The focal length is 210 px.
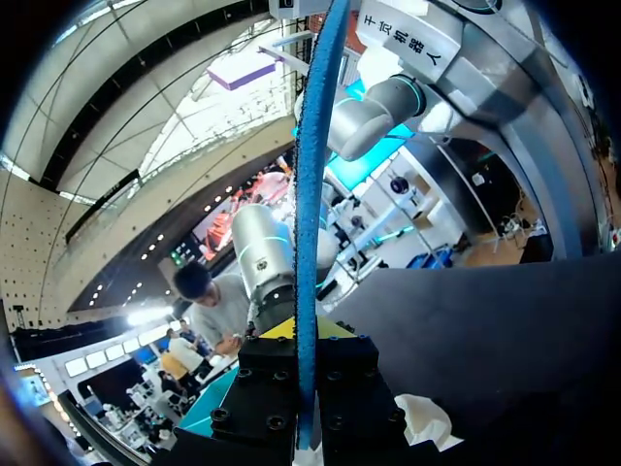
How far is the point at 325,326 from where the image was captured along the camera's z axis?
9.8cm

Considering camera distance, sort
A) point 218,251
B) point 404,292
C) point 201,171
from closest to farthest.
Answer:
point 404,292
point 201,171
point 218,251

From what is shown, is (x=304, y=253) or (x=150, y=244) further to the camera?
(x=150, y=244)

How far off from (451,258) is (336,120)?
202.7cm

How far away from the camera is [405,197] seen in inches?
96.36

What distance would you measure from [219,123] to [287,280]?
6.25m

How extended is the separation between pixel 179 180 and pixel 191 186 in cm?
49.7

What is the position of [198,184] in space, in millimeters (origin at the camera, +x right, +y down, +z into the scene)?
(-3289, -1577, 5354)

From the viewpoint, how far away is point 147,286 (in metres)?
5.33

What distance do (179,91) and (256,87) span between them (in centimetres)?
198.1

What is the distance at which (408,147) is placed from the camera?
1549 mm

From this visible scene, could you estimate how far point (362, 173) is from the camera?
53.98 inches

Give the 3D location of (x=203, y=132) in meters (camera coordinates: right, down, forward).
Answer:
(-3.062, -3.056, 4.825)

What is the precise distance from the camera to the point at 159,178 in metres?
4.90

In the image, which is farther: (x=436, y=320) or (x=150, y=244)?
(x=150, y=244)

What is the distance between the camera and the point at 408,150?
1.57 m

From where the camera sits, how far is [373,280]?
92.9 cm

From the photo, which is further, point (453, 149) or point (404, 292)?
point (453, 149)

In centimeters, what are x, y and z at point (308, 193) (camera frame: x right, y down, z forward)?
(0.0, -1.2, 5.7)

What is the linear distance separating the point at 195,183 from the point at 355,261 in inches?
197.29

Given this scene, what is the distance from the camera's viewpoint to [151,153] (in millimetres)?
4203

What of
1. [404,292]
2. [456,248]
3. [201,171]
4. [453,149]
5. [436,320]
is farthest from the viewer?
[201,171]

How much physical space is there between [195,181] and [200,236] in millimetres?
1972
